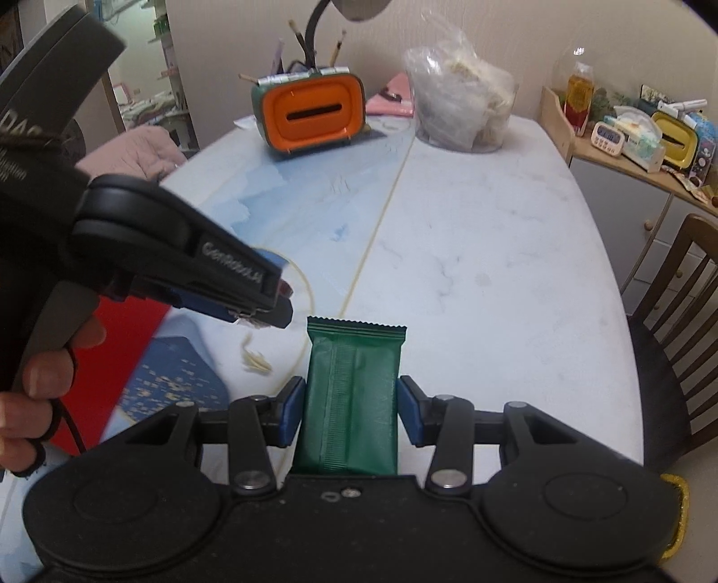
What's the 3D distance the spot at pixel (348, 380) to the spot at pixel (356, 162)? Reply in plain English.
Straight-line distance, the spot at pixel (348, 380) to the spot at pixel (356, 162): 47.1 centimetres.
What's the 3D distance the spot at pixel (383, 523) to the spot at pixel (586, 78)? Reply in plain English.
Straight-line distance, the spot at pixel (383, 523) to the spot at pixel (586, 78): 86.2 centimetres.
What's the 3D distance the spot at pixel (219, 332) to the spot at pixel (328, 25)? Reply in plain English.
Straight-line distance, the spot at pixel (219, 332) to the spot at pixel (328, 25): 94.0 centimetres.
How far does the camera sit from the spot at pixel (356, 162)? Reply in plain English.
In this image, the depth of the spot at pixel (356, 162) is roughly 52.6 centimetres.
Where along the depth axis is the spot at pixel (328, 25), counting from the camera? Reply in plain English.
From the lens, the spot at pixel (328, 25) is about 71.7 centimetres away.
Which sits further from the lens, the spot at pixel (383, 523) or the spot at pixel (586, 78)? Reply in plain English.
Ranking the spot at pixel (586, 78) and the spot at pixel (383, 523) by depth, the farther comes out as the spot at pixel (586, 78).
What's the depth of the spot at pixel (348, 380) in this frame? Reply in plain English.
From where the picture was taken, the spot at pixel (348, 380) is about 14.3 centimetres away.
